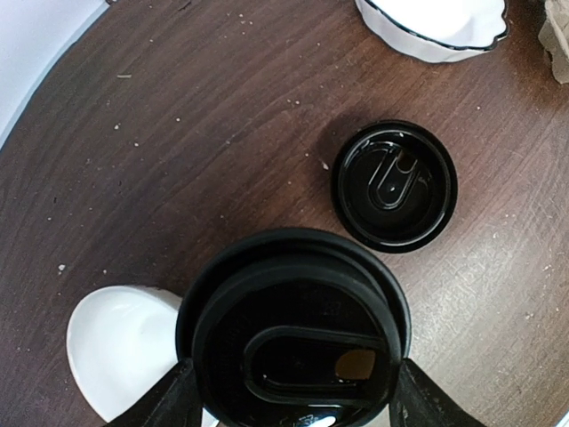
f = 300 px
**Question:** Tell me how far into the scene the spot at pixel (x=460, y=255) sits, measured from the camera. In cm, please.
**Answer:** About 21.0 cm.

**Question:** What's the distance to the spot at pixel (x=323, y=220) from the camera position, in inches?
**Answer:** About 8.4 in.

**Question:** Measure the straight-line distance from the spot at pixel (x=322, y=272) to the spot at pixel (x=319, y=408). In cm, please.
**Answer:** About 4.9 cm.

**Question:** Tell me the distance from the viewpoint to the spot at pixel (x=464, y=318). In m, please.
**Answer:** About 0.209 m.

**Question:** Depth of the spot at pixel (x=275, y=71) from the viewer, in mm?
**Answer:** About 214 mm.

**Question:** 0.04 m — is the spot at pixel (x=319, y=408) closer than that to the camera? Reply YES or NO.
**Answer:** NO.

